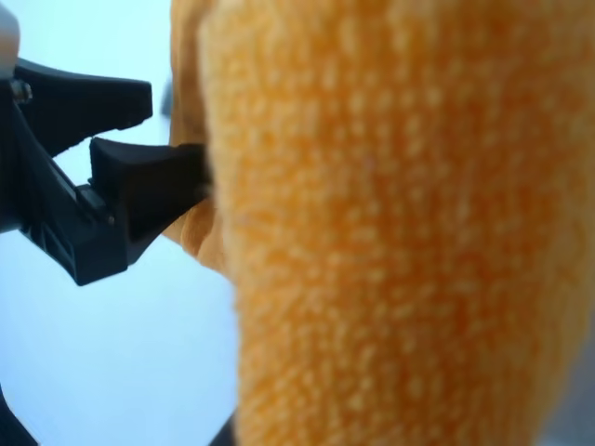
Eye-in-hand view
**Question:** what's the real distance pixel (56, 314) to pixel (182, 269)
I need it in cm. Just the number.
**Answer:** 21.2

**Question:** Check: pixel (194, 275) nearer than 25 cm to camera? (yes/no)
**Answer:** no

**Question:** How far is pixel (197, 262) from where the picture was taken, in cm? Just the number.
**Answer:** 31.3

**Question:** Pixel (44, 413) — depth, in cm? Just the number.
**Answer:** 55.6

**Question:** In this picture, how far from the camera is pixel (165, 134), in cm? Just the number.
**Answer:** 31.0

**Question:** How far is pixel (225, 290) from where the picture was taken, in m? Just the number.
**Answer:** 0.299

